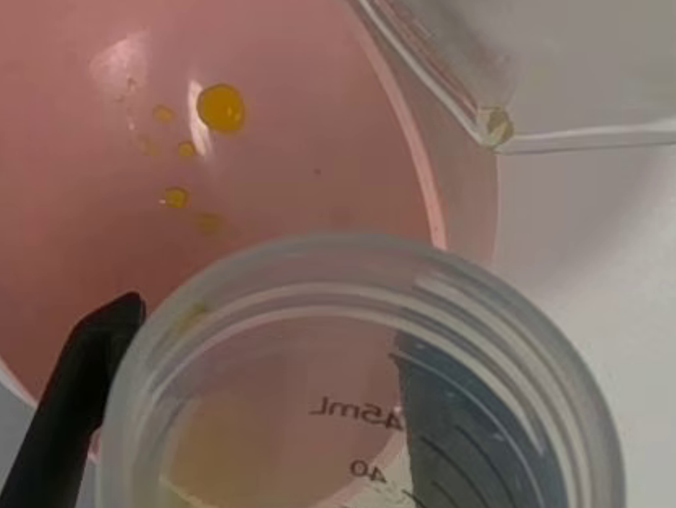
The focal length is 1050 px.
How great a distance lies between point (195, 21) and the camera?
270 millimetres

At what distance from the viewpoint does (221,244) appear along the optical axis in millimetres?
293

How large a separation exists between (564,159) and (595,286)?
3.2 cm

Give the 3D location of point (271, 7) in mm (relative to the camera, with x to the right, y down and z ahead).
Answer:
(-17, -59, 261)

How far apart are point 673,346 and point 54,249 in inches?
6.30

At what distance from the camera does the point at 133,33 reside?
27.2cm

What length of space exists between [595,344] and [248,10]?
0.392 ft

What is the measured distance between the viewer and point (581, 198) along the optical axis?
0.260 meters

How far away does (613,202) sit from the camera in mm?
256

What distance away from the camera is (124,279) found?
0.290 meters

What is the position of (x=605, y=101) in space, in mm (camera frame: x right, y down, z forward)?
(32, -18, 135)

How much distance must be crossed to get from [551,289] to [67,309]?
0.416 ft

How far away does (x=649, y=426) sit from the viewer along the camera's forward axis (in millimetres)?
272

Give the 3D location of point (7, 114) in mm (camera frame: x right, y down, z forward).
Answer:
(-86, -36, 268)

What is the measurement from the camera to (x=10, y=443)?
0.485 meters

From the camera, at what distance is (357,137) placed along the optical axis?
264mm
